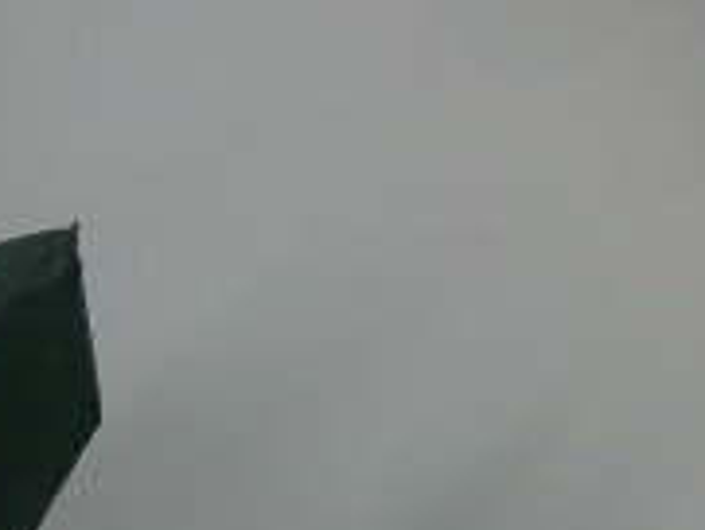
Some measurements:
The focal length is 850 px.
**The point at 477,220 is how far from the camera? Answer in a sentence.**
In this image, the depth of the point at 477,220 is roughly 25.1 centimetres.

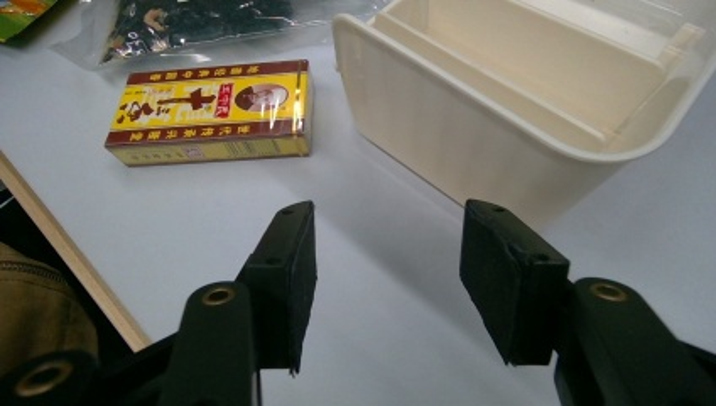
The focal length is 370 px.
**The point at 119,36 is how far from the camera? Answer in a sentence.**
In this image, the depth of the point at 119,36 is roughly 26.4 centimetres.

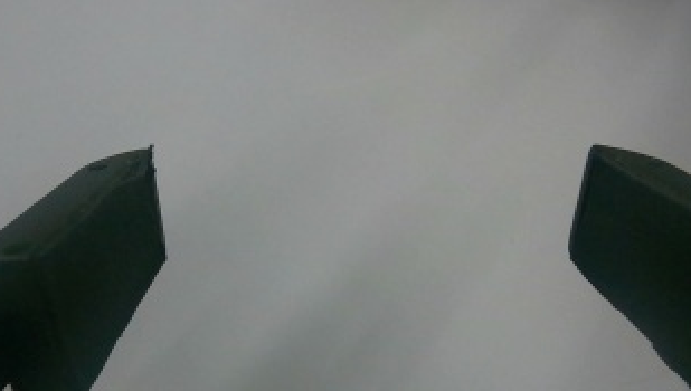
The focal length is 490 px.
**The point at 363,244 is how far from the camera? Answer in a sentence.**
In this image, the depth of the point at 363,244 is roughly 20.1 centimetres.

